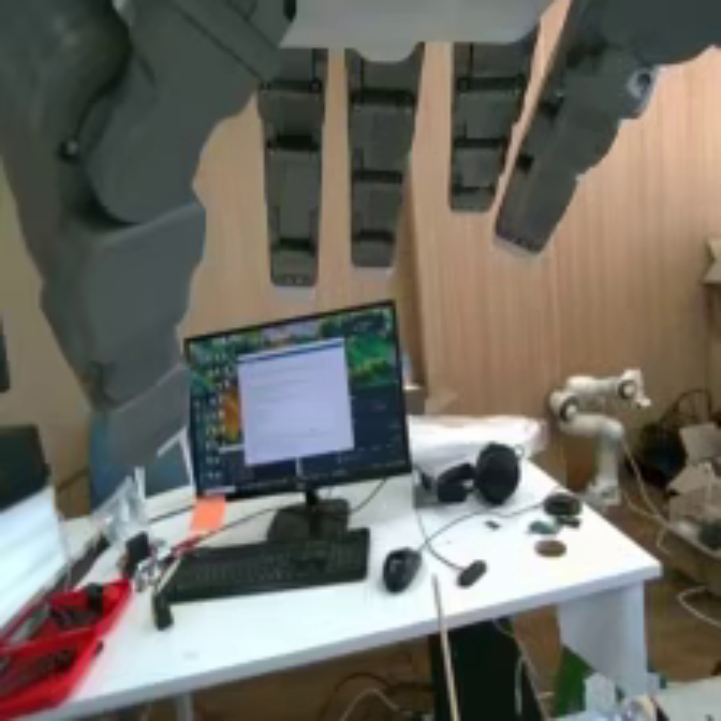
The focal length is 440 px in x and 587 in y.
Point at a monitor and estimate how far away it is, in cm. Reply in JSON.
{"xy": [300, 403], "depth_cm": 109.3}
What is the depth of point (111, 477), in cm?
239.2
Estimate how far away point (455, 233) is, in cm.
262.3
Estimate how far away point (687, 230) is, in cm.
282.3
